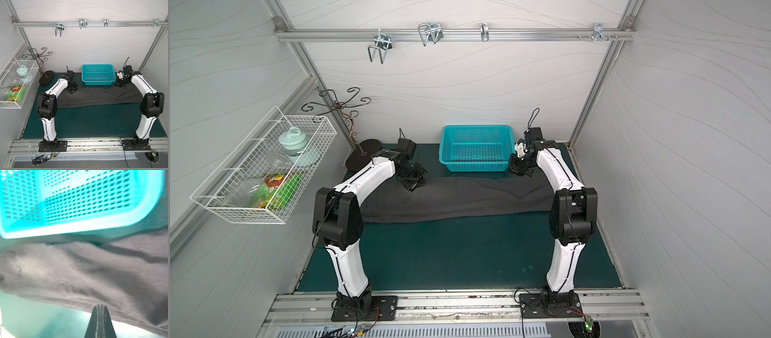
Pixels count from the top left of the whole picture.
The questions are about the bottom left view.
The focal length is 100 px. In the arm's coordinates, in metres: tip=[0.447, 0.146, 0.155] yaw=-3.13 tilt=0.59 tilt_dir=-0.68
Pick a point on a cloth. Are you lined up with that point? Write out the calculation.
Cloth: pixel (145, 256)
Spot straight below the gripper: (125, 276)
Error right in the picture ≈ 0.036 m
Error up in the picture ≈ 0.042 m
Picture right, in the arm's axes = (cos(yaw), sin(yaw)) = (cos(-3.13), sin(-3.13)) = (-1.000, -0.012)
Picture up, in the arm's axes = (-sin(yaw), cos(yaw)) = (0.012, -1.000)
Move = error right * picture right + error up * picture up = 0.036 * (-1.000, -0.012) + 0.042 * (0.012, -1.000) = (-0.035, -0.042) m
Target = tip + move = (0.447, 0.146) + (-0.035, -0.042) = (0.412, 0.104) m
Length of the move = sqrt((-0.035)^2 + (-0.042)^2) = 0.055 m
Lined up (within 0.02 m)? 0.055 >= 0.02, so no
